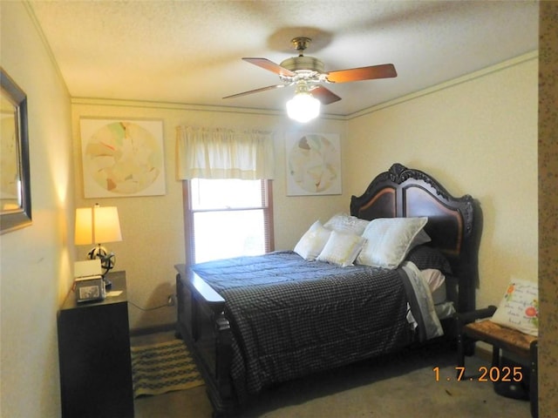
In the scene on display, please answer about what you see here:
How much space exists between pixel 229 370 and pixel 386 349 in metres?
1.21

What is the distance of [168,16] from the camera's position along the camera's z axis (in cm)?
195

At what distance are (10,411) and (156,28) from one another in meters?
1.95

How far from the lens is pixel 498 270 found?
9.43 feet

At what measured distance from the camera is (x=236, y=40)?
226cm

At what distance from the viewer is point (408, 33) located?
223 centimetres

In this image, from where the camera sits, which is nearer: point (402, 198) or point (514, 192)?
point (514, 192)

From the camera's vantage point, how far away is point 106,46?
2.30 metres

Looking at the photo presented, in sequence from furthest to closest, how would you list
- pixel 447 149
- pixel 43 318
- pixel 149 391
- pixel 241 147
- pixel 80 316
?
pixel 241 147
pixel 447 149
pixel 149 391
pixel 80 316
pixel 43 318

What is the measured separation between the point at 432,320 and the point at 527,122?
1.65 m

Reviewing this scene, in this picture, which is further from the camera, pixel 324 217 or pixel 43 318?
pixel 324 217

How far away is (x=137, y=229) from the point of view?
3.71 metres

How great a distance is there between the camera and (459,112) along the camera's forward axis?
3145 mm

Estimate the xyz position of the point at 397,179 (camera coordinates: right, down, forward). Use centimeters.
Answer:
(122, -30, 367)

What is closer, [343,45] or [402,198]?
[343,45]

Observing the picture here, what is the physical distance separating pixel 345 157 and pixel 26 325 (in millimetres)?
3889

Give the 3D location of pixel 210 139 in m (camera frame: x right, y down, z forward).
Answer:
(-0.75, -0.76, 3.91)

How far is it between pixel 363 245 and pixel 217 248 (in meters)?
1.68

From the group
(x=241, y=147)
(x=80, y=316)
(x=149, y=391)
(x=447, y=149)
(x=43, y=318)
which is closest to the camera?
(x=43, y=318)

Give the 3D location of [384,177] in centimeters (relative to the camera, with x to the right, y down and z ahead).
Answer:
(115, -35, 387)

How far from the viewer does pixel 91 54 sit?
242 cm

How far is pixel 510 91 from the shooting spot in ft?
8.98

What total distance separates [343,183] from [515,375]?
2732 millimetres
